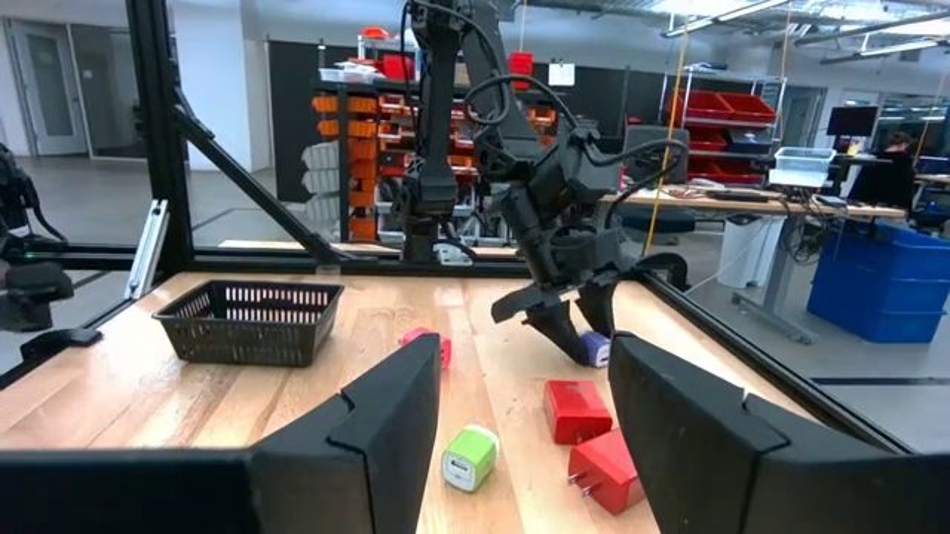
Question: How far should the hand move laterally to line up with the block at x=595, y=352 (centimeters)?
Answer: right 11.5 cm

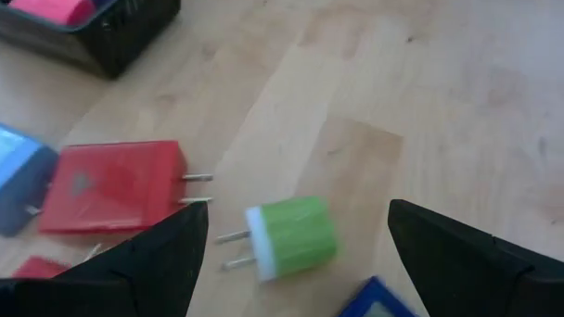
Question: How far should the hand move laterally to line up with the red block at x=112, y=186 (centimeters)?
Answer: left 8.2 cm

